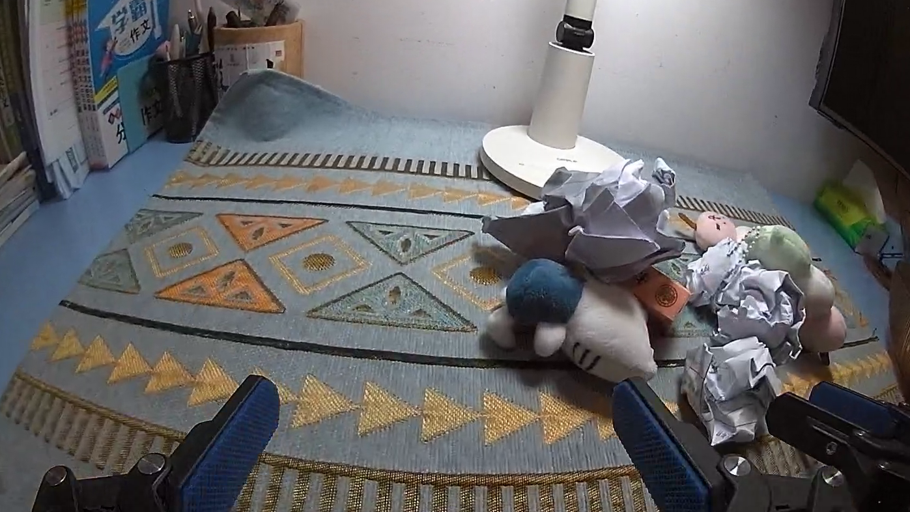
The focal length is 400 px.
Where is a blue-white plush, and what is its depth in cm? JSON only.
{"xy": [593, 321], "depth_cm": 16.7}
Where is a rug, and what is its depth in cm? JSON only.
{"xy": [444, 497], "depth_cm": 13.4}
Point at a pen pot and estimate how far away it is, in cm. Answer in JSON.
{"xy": [187, 85], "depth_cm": 33.2}
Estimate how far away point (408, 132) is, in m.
0.40
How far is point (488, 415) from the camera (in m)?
0.17
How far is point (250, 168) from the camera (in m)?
0.32
